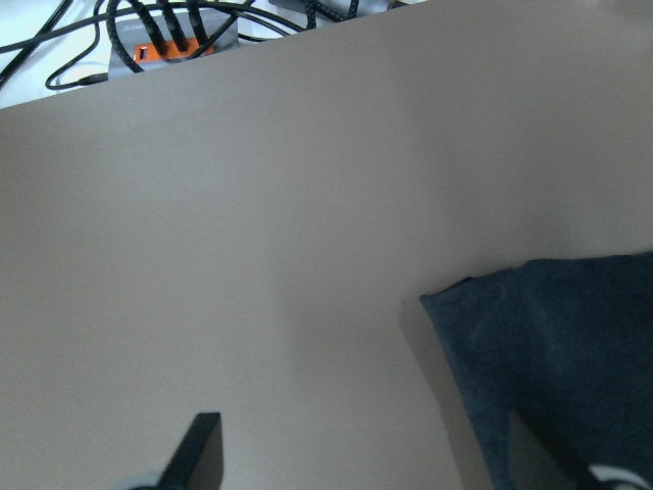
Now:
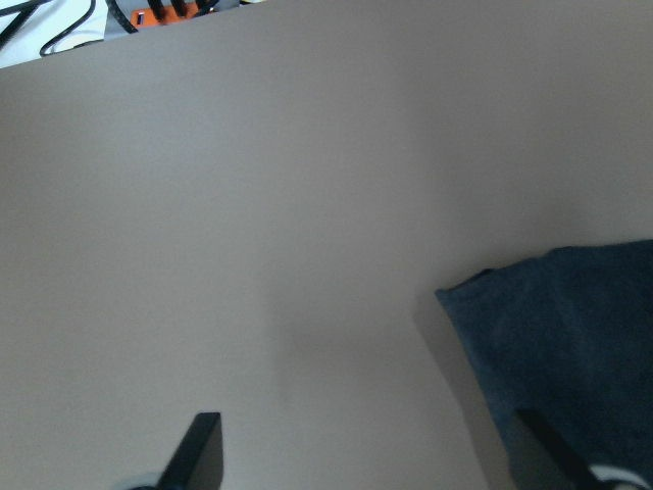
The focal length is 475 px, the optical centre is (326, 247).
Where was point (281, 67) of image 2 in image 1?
[278, 106]
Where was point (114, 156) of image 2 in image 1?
[120, 191]
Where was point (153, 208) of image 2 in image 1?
[157, 241]
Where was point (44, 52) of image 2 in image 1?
[49, 84]
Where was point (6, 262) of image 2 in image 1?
[16, 293]
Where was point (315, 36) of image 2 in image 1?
[311, 75]
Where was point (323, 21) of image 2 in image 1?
[319, 62]
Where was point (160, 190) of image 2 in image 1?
[164, 224]
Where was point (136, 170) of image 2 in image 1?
[140, 205]
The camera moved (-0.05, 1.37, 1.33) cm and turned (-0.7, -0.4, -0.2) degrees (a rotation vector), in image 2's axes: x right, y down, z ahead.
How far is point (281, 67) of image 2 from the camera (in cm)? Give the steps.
In image 1: (278, 106)
Lens distortion: small
Without the rotation = (278, 106) rotated by (0.7, 0.4, 0.2) degrees = (282, 100)
Disparity in y = 100 - 67 = 33 px
Pixels from centre = 100 - 247 = -147 px
Depth = (focal length × move down - pixels from centre × move ahead) / disparity = (475 × 1.37 - (-147) × 1.33) / 33 = (650.75 - (-195.51)) / 33 = 846.26 / 33 = 25.6 cm
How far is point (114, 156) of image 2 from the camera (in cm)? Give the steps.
In image 1: (120, 191)
Lens distortion: small
Without the rotation = (120, 191) rotated by (0.7, 0.4, 0.2) degrees = (124, 185)
Disparity in y = 185 - 156 = 29 px
Pixels from centre = 185 - 247 = -62 px
Depth = (focal length × move down - pixels from centre × move ahead) / disparity = (475 × 1.37 - (-62) × 1.33) / 29 = (650.75 - (-82.46)) / 29 = 733.21 / 29 = 25.3 cm
